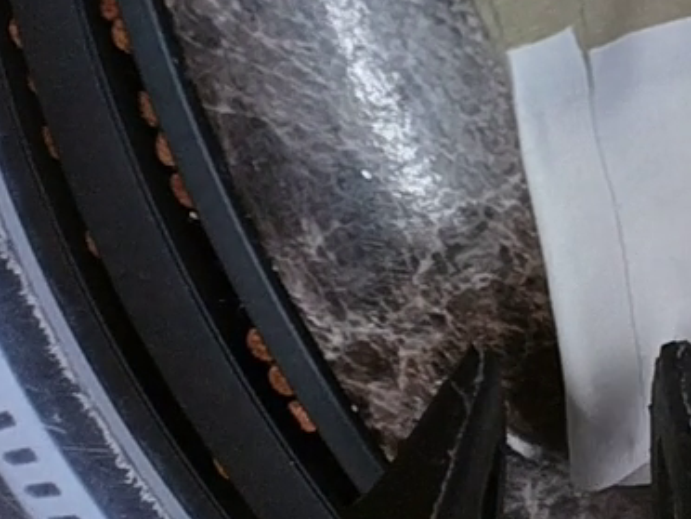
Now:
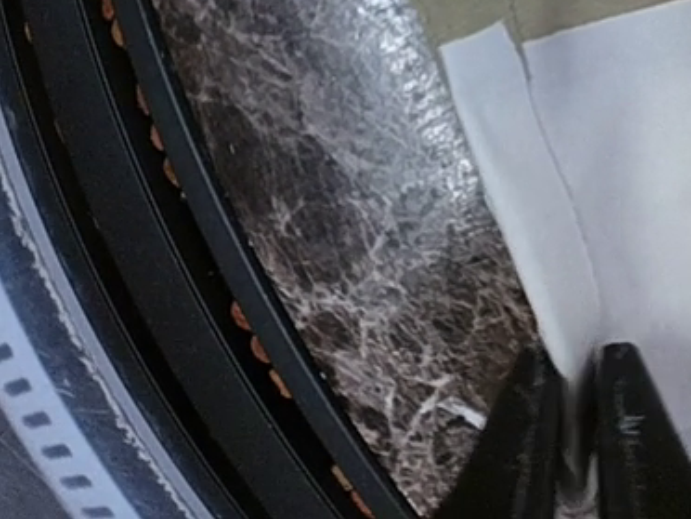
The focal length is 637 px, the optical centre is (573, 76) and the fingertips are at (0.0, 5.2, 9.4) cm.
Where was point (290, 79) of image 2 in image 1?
[326, 89]
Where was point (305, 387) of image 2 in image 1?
[332, 419]
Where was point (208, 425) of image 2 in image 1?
[223, 465]
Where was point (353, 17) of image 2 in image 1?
[400, 22]
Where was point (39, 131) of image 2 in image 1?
[26, 142]
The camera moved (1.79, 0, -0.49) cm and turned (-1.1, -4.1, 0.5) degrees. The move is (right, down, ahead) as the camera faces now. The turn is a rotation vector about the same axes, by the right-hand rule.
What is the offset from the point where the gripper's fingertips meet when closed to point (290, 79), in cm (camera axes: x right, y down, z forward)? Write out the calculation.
In image 1: (326, 89)
Lens distortion: too large to triangulate
Depth by eye ≈ 10.8 cm
Right of the camera ≈ -5.1 cm
Down from the camera ≈ 0.0 cm
From the fingertips = (right, down, depth) - fingertips = (-5.1, 0.0, 10.8) - (0.0, 5.2, 9.4) = (-5.1, -5.2, 1.4) cm
Is that point where the fingertips would close? no
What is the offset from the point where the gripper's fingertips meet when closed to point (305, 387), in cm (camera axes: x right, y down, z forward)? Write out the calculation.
In image 1: (332, 419)
Lens distortion: too large to triangulate
Depth by eye ≈ 11.4 cm
Right of the camera ≈ -5.6 cm
Down from the camera ≈ 6.5 cm
From the fingertips = (right, down, depth) - fingertips = (-5.6, 6.5, 11.4) - (0.0, 5.2, 9.4) = (-5.6, 1.3, 2.0) cm
Is that point where the fingertips would close? no
